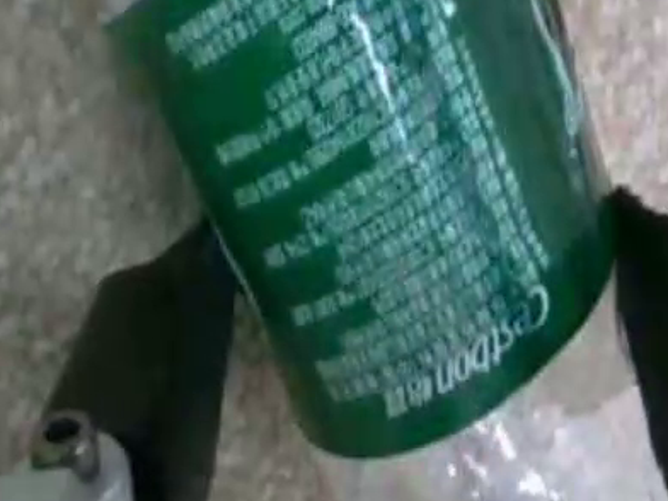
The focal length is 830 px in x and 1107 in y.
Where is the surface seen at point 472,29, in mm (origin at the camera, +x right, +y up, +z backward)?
(18, 22, -110)

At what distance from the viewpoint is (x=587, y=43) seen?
202mm

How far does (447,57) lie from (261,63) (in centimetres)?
2.5

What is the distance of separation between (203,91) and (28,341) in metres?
0.038

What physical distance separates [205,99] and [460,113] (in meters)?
0.035

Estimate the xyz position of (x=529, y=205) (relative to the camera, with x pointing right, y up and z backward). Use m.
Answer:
(0.027, 0.005, -0.116)

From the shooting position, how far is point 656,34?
218 mm

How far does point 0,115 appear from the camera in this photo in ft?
0.396

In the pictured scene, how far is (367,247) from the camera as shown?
0.113 meters

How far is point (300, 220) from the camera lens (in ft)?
0.379

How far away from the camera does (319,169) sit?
0.368 feet

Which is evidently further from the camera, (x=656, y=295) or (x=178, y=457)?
(x=656, y=295)

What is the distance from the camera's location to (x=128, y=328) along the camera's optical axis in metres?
0.103

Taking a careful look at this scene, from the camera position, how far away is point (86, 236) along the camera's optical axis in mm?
126

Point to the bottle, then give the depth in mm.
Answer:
[377, 171], 110 mm

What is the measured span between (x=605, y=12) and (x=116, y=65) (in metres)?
0.128
